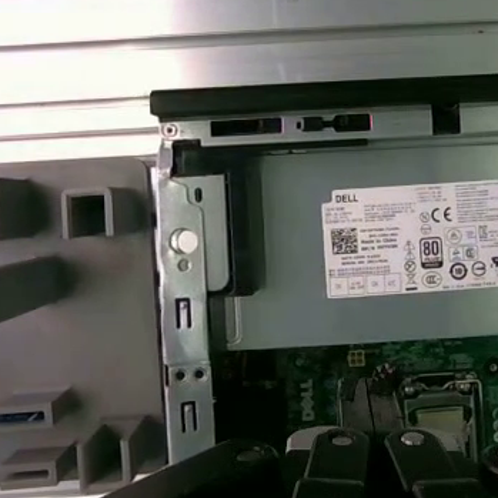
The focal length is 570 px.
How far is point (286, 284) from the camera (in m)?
0.222
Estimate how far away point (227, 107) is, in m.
0.212
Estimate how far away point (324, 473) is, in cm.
9.0
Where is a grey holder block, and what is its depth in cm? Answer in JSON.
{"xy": [29, 468], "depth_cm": 34.3}
